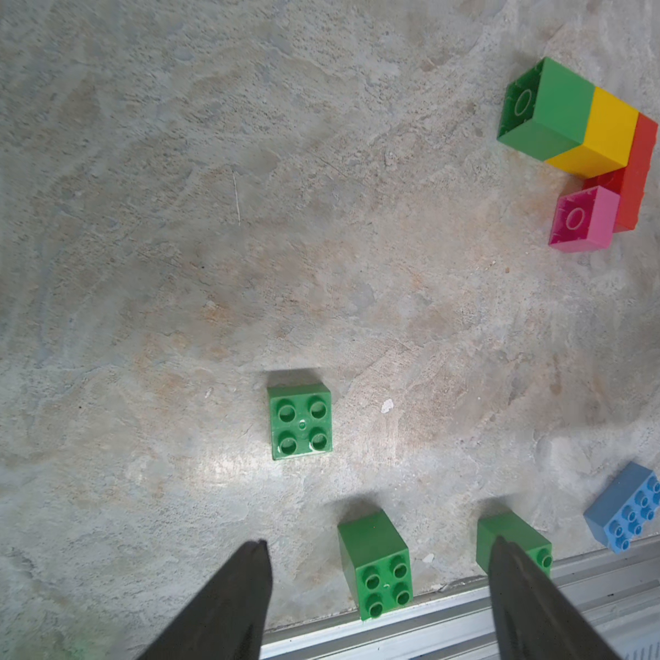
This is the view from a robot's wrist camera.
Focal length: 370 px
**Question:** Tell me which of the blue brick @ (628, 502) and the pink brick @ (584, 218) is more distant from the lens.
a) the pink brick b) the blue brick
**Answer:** b

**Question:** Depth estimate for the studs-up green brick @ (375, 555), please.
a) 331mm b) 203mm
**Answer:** b

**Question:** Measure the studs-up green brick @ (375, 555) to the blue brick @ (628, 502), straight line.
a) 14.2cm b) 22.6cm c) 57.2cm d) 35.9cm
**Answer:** b

